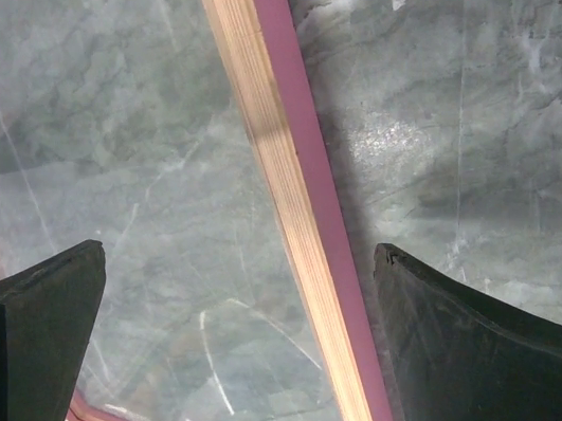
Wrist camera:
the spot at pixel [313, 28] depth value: 0.14 m
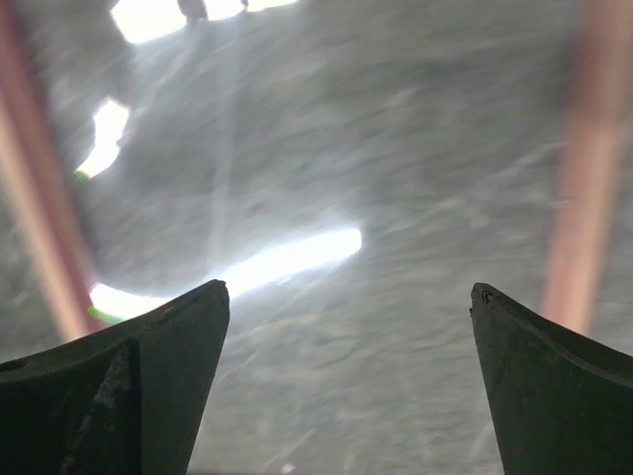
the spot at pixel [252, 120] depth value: 0.25 m
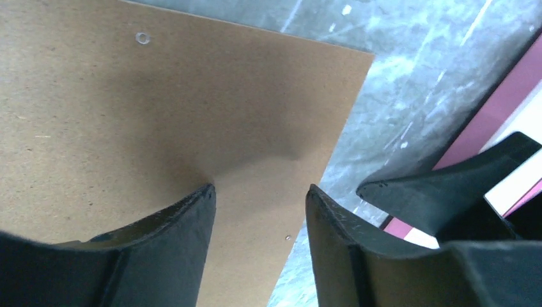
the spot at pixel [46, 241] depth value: 0.13 m
